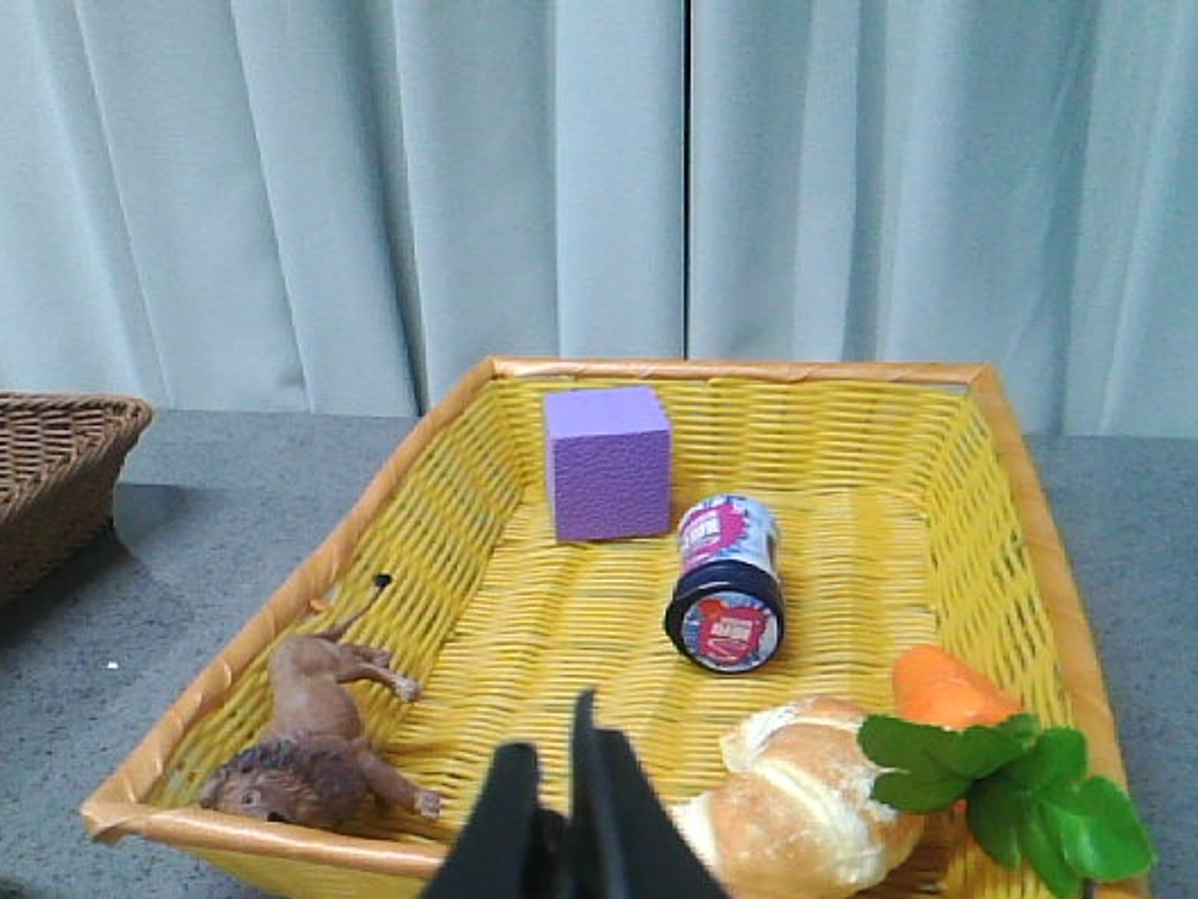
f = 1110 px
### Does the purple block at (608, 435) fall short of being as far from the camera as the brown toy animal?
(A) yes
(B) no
B

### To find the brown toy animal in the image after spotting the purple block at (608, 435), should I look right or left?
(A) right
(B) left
B

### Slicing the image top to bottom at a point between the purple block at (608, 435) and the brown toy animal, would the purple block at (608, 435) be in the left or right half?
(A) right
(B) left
A

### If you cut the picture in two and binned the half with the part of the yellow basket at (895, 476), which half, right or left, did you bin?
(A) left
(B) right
B

